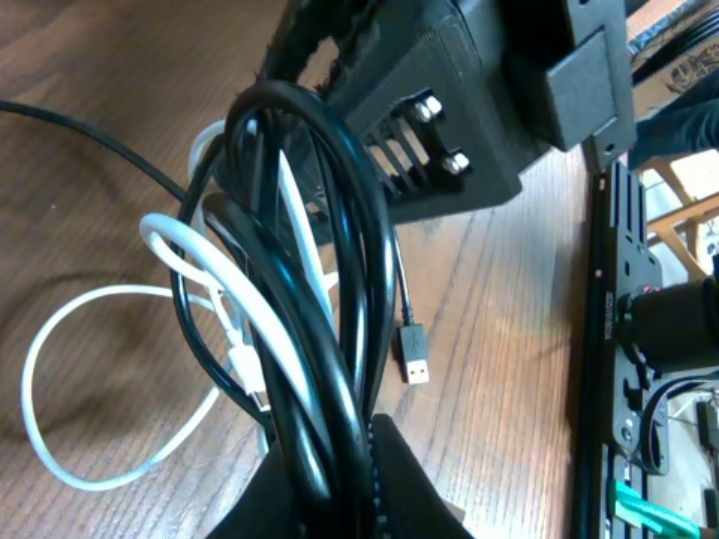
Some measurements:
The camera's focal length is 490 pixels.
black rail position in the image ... 596,300
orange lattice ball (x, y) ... Not in frame.
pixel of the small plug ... 417,360
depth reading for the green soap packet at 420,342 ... Green soap packet not visible.
